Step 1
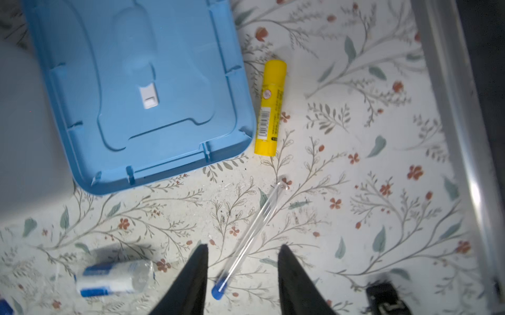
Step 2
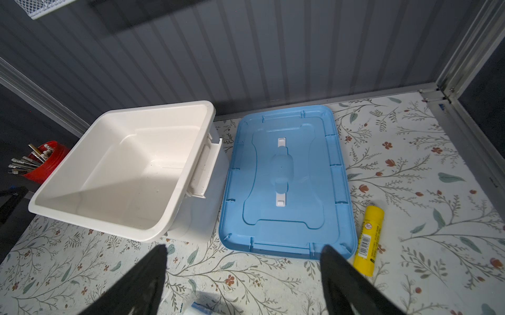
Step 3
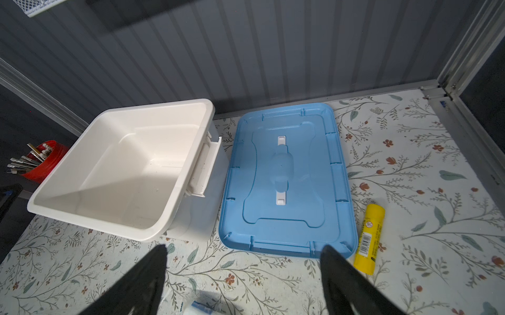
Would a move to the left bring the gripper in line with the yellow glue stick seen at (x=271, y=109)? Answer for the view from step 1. no
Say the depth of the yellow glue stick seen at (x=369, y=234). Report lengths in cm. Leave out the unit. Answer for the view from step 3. 26.8
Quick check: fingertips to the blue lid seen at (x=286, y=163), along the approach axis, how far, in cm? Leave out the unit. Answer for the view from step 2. 28.5
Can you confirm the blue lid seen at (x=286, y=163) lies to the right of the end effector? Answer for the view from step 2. yes
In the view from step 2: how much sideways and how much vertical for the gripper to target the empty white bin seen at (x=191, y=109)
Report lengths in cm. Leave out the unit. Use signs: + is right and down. [-9.8, -0.4]
